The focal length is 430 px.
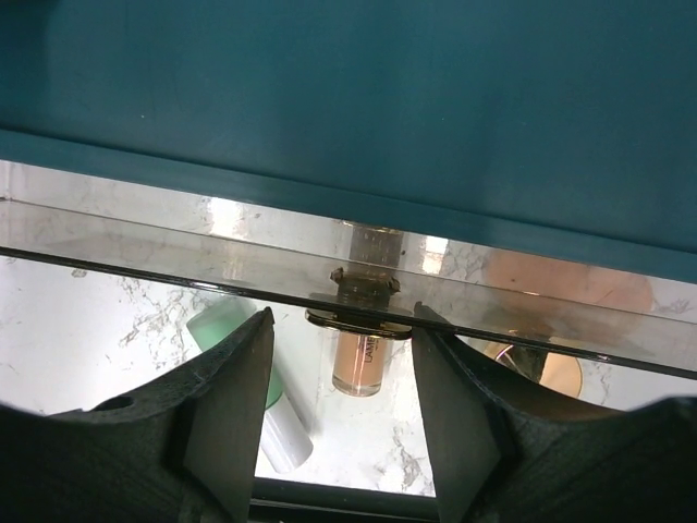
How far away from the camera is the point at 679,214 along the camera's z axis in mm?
105

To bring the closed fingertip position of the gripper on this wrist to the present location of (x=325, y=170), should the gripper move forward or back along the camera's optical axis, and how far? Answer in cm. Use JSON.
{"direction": "back", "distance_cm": 4.2}

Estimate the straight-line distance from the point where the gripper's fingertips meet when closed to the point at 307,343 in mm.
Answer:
147

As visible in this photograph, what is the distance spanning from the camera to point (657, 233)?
106 mm

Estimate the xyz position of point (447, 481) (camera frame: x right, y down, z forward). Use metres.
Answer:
(0.023, 0.050, 0.098)

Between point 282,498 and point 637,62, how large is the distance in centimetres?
33.4

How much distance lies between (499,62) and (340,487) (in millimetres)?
302

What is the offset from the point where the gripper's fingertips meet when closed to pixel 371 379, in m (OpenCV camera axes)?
(0.018, 0.051, 0.113)

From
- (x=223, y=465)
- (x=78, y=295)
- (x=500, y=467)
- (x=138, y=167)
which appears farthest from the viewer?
(x=78, y=295)

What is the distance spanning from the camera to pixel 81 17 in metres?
0.104

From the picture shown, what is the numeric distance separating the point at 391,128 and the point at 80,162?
8.1cm

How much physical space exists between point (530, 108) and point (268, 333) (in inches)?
3.95

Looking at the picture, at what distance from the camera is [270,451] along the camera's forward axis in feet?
0.907

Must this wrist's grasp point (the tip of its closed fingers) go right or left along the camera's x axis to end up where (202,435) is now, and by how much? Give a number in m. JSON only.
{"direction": "left", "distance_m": 0.024}

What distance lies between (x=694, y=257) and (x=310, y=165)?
100 millimetres

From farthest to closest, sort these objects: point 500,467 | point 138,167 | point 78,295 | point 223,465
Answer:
point 78,295
point 138,167
point 223,465
point 500,467

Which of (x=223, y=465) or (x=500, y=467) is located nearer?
(x=500, y=467)

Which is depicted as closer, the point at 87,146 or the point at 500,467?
the point at 500,467

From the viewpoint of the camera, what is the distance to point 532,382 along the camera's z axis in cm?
8.5

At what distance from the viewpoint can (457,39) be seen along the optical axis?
0.102m

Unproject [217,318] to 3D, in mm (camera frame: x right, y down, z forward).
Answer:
(-80, 35, 263)

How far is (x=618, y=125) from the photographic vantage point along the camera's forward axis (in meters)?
0.103

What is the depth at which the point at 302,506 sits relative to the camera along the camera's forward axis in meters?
0.320

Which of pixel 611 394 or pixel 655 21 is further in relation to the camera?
pixel 611 394

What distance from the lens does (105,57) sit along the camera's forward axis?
105mm

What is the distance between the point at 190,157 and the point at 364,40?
52mm

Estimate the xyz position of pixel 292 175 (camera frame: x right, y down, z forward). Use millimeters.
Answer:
(-14, -22, 108)
